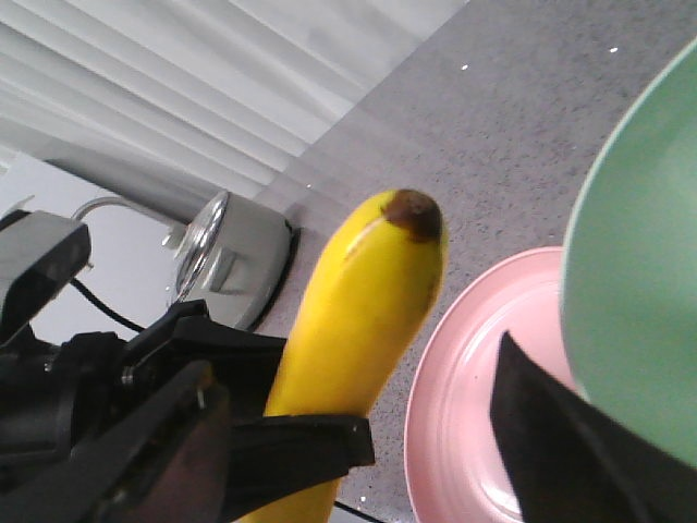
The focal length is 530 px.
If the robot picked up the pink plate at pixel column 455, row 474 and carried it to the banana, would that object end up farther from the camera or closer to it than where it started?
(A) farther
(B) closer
B
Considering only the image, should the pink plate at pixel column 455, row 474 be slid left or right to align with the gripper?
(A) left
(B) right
A
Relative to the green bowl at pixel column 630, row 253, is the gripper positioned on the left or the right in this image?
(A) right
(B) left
B
